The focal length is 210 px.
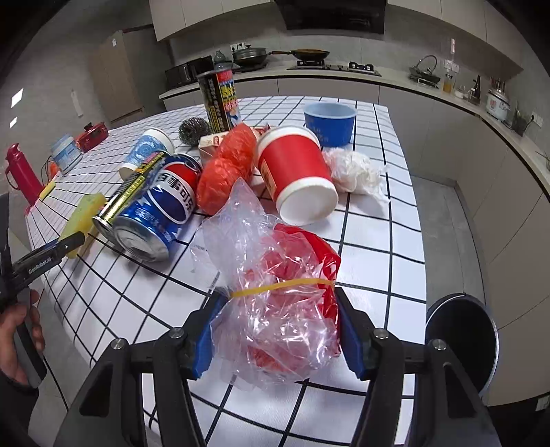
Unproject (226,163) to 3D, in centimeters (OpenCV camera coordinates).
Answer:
(-4.9, -6.9, 18.9)

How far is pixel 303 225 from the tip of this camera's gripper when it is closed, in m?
0.077

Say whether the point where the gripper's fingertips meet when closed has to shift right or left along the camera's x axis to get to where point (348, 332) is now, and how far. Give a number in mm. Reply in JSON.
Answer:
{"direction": "right", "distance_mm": 30}

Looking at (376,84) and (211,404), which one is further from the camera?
(376,84)

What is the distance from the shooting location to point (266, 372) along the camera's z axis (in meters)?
0.088

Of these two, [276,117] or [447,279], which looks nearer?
[276,117]

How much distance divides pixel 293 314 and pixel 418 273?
0.127 metres

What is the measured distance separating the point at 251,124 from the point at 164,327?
14.69 inches

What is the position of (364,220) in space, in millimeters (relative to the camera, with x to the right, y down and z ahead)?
(83, -16, 191)

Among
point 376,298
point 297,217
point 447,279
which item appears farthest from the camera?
point 447,279

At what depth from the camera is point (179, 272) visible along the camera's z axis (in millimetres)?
174

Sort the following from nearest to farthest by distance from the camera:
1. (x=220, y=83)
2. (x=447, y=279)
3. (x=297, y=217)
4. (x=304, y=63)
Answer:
(x=297, y=217)
(x=220, y=83)
(x=447, y=279)
(x=304, y=63)

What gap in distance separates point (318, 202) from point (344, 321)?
0.103 metres

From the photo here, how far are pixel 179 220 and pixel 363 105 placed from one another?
0.491 m

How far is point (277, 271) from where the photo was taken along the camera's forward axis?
0.350 feet

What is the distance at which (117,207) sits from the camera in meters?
0.182

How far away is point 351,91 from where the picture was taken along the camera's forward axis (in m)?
1.213

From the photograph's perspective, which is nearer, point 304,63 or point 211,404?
point 211,404

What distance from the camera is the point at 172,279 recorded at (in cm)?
17.0

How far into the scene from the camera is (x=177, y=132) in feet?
1.373

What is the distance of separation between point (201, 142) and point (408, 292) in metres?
0.301

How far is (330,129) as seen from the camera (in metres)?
0.259

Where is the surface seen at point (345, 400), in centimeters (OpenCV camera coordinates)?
(4.3, 10.5, 10.0)

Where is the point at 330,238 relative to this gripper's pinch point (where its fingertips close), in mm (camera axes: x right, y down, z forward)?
(45, -35, 52)

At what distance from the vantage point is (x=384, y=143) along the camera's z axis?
11.32 inches

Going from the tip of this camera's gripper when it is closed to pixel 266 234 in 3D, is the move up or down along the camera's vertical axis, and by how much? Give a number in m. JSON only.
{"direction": "up", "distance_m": 0.038}

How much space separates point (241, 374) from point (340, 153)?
0.197 metres
